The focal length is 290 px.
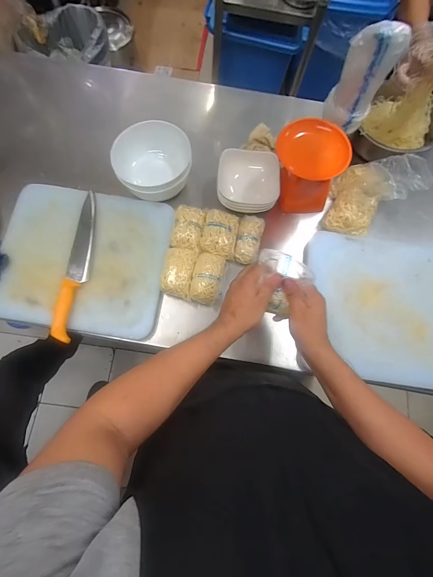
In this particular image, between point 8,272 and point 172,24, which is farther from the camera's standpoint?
point 172,24

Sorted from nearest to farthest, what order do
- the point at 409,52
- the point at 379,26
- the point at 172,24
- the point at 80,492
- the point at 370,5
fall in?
the point at 80,492 → the point at 379,26 → the point at 409,52 → the point at 370,5 → the point at 172,24

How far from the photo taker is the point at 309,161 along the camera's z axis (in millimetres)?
619

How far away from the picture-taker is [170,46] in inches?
81.33

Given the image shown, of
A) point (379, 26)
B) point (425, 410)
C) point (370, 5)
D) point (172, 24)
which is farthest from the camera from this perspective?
point (172, 24)

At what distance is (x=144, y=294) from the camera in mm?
663

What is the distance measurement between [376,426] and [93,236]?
0.670m

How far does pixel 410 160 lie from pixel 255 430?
27.52 inches

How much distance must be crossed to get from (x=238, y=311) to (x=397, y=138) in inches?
26.50

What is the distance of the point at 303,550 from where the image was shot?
0.190 meters

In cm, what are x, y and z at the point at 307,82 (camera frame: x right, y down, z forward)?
(57.3, -129.3, 180.5)

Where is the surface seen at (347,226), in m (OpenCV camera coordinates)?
(0.322, -0.153, 0.705)

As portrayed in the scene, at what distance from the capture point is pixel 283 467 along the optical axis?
25.7cm

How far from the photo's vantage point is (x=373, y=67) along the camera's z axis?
22.34 inches

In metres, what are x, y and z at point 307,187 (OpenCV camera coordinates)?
(0.213, -0.237, 0.674)

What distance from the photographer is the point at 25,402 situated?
2.278ft

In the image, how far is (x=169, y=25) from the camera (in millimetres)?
2092

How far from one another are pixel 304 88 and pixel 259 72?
1.962ft

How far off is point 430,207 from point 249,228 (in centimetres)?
52.0

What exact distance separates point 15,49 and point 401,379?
1909 millimetres

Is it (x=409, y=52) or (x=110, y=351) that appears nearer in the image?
(x=409, y=52)

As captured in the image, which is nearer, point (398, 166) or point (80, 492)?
point (80, 492)

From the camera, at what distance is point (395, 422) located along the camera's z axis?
0.387 metres
